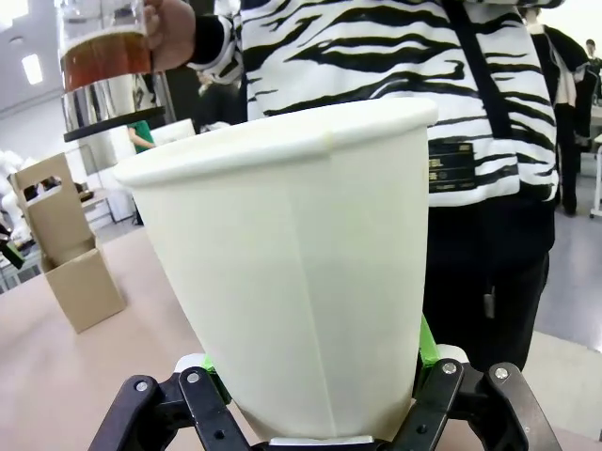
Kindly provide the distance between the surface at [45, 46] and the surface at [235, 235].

approx. 445.0 cm

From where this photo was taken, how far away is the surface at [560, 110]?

approx. 189.0 cm

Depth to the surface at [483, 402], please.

approx. 8.5 cm

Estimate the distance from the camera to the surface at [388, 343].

approx. 8.2 cm

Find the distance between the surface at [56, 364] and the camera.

approx. 30.5 cm

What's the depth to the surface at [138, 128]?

approx. 373.2 cm

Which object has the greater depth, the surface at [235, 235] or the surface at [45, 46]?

the surface at [45, 46]

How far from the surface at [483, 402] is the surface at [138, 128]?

approx. 438.9 cm

